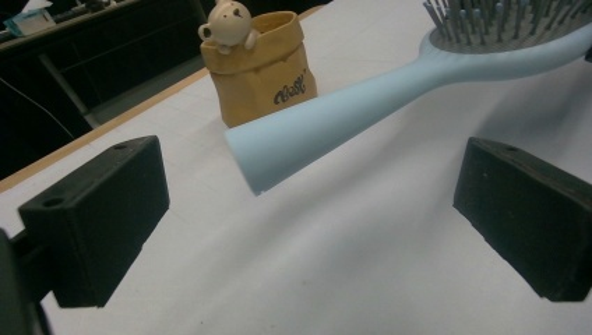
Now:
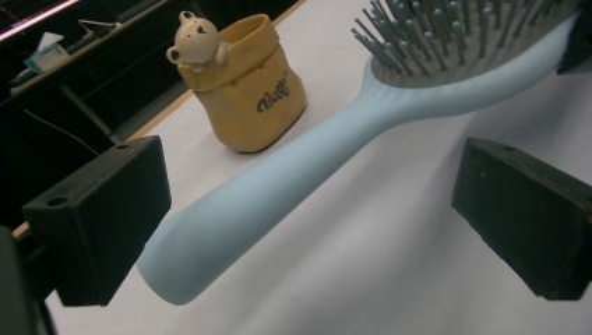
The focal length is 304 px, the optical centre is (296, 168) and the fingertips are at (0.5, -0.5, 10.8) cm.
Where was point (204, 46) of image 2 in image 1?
[237, 29]
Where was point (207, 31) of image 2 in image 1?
[242, 15]
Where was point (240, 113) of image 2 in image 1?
[257, 102]
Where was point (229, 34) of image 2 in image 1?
[257, 24]
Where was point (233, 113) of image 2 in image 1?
[250, 101]
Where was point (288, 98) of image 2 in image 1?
[303, 95]
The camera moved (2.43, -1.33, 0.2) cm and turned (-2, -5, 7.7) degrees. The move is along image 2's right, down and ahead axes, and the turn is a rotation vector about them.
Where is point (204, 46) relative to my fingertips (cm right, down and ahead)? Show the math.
Same point in image 1: (237, 29)
Lens distortion: small
Corrected for the turn = (237, 29) rotated by (2, 5, -7.7) degrees = (245, 26)
Disparity in x = 245 − 204 = 41 px
Pixels from centre = 245 − 296 = -51 px
Depth = (focal length × move right − pixels from centre × move ahead) / disparity = (304 × 2.43 − (-51) × 0.2) / 41 = (738.72 − (-10.2)) / 41 = 748.92 / 41 = 18.3 cm
Right of the camera = (x − centre x) × depth / focal length = (204 − 296) × 18.3 / 304 = -5.5 cm
Down from the camera = (y − centre y) × depth / focal length = (46 − 168) × 18.3 / 304 = -7.3 cm
From the fingertips = (right, down, depth) − fingertips = (-5.5, -7.3, 18.3) − (0.5, -0.5, 10.8) = (-6.0, -6.8, 7.5) cm
Is that point where the fingertips would close? no
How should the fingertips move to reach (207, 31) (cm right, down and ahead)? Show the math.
Same point in image 1: (242, 15)
Lens distortion: small
Corrected for the turn = (242, 15) rotated by (2, 5, -7.7) degrees = (248, 11)
Disparity in x = 248 − 207 = 41 px
Pixels from centre = 248 − 296 = -48 px
Depth = (focal length × move right − pixels from centre × move ahead) / disparity = (304 × 2.43 − (-48) × 0.2) / 41 = (738.72 − (-9.6)) / 41 = 748.32 / 41 = 18.3 cm
Right of the camera = (x − centre x) × depth / focal length = (207 − 296) × 18.3 / 304 = -5.4 cm
Down from the camera = (y − centre y) × depth / focal length = (31 − 168) × 18.3 / 304 = -8.2 cm
From the fingertips = (right, down, depth) − fingertips = (-5.4, -8.2, 18.3) − (0.5, -0.5, 10.8) = (-5.9, -7.7, 7.5) cm
Is that point where the fingertips would close? no
